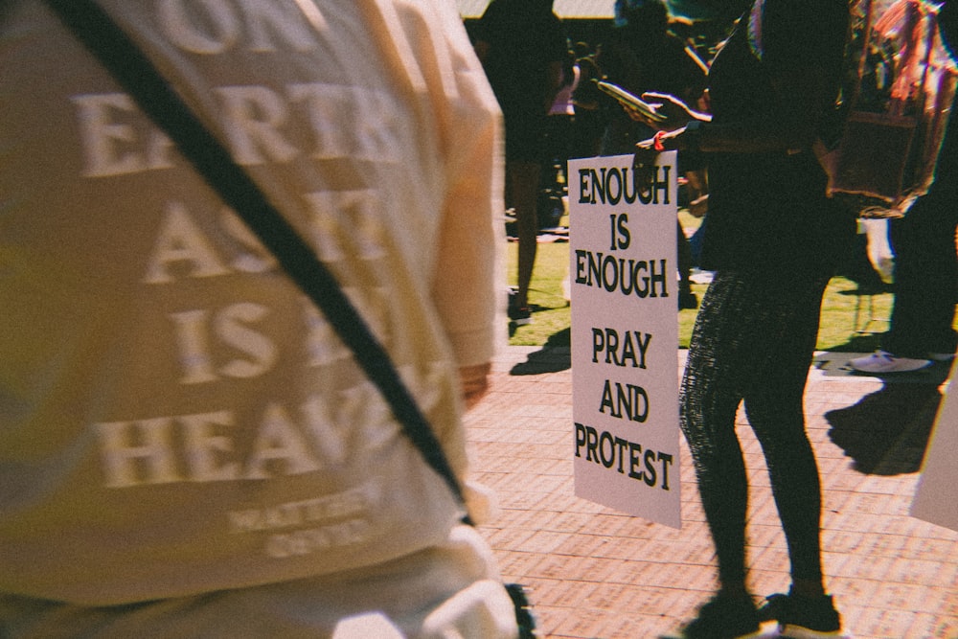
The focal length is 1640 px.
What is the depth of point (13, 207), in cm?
208.7
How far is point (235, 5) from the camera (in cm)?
212.0
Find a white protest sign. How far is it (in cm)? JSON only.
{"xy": [626, 336], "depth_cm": 340.8}
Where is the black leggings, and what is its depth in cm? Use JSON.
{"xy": [772, 393], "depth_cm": 318.5}
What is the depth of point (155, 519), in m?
2.12
